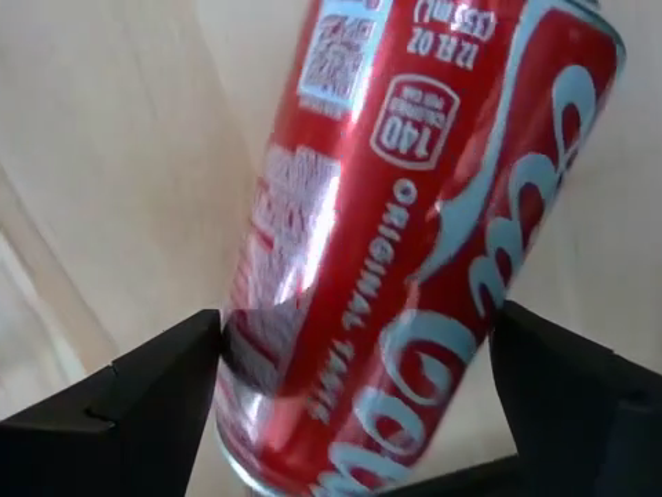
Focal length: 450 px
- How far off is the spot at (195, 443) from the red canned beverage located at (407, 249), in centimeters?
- Around 5.7 centimetres
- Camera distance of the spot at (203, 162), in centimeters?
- Around 13.8 centimetres
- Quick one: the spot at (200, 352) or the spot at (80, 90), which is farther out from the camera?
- The spot at (80, 90)
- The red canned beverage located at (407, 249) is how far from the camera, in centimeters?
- Around 7.9 centimetres
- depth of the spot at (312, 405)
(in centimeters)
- Around 8.8 centimetres
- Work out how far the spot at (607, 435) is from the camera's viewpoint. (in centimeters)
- Around 6.8 centimetres
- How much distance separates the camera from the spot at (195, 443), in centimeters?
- Around 8.7 centimetres
